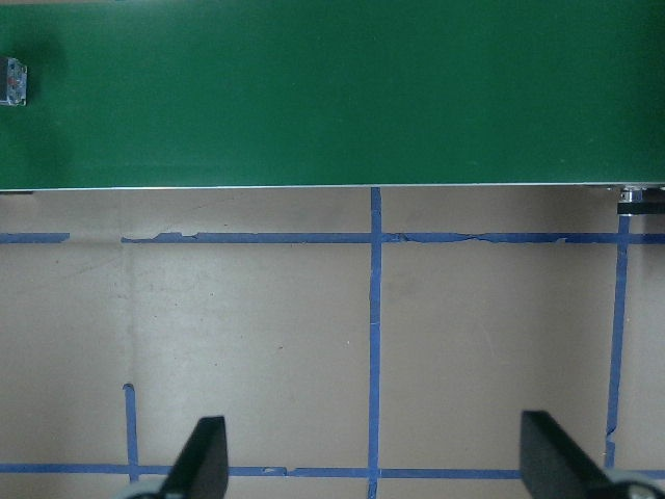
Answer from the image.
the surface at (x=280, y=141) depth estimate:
39.0 centimeters
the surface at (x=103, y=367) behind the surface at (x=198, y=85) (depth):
9.7 centimeters
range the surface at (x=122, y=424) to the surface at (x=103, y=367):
6.2 centimeters
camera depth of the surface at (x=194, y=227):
47.0 centimeters
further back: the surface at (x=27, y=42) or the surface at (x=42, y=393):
the surface at (x=42, y=393)
